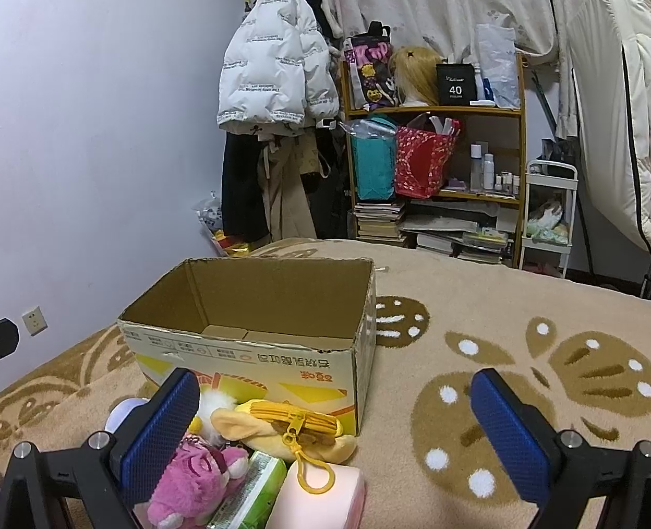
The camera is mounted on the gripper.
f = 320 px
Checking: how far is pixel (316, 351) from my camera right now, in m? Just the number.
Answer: 0.226
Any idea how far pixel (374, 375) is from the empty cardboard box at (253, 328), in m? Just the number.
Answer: 0.178
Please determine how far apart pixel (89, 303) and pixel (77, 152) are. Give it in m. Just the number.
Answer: 0.589
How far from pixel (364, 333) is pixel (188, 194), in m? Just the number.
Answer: 1.286
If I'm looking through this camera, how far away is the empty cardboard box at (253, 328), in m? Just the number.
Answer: 0.424
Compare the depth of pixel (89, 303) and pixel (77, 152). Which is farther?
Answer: pixel (89, 303)
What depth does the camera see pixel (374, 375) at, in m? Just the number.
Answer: 0.338
